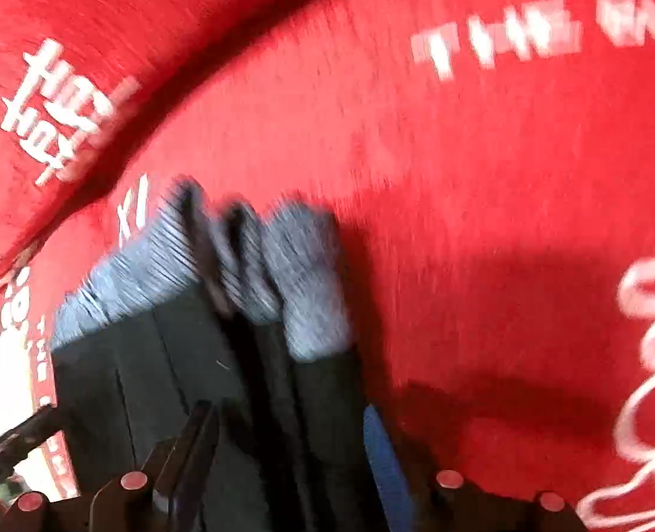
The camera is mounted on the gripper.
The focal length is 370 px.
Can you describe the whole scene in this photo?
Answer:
A folded dark item with a grey textured edge rests on bright fabric decorated with white lettering and patterns. Dark gripper parts with round pinkish-red dots reach in from the bottom of the view, and the picture is slightly blurry.
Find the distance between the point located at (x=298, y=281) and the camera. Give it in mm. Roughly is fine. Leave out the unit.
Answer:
125
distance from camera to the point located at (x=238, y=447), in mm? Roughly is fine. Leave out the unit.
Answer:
116
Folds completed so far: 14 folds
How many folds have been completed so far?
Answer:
14 folds
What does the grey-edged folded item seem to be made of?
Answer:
It seems to be made of soft knitted or woven cloth.
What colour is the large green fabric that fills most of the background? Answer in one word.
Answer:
Red
